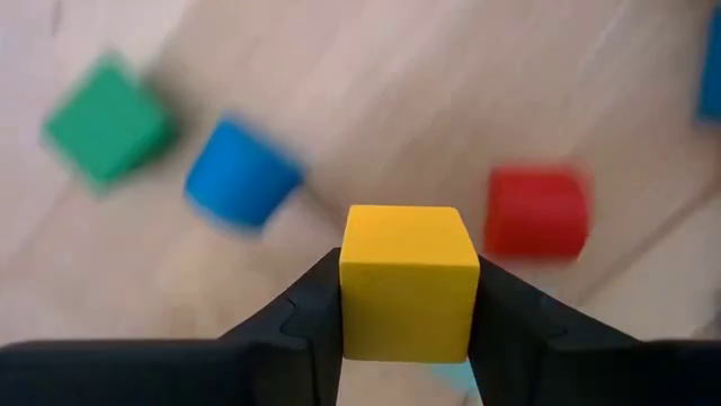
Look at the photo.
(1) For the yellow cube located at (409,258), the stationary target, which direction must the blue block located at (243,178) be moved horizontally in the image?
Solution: right
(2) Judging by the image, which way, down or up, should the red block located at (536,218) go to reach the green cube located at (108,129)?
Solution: up
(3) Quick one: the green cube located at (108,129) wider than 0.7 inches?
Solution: yes
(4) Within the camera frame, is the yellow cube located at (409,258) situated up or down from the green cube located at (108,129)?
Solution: down
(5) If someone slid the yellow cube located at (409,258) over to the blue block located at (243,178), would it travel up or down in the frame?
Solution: up
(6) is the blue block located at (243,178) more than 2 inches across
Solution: no
